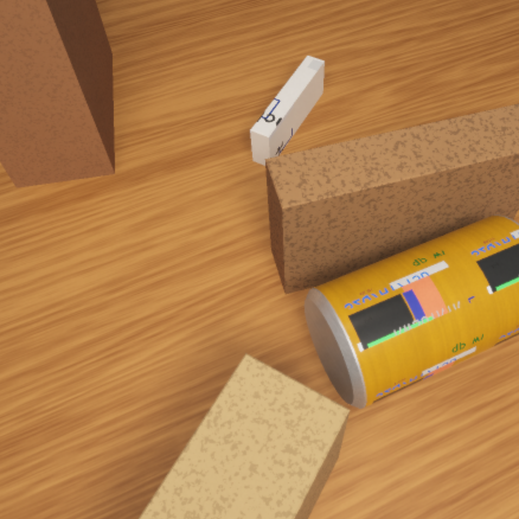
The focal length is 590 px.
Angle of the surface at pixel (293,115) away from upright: 1°
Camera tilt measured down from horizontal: 59°
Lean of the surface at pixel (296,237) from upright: 0°
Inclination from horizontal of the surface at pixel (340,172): 0°
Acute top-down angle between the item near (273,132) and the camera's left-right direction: 61°
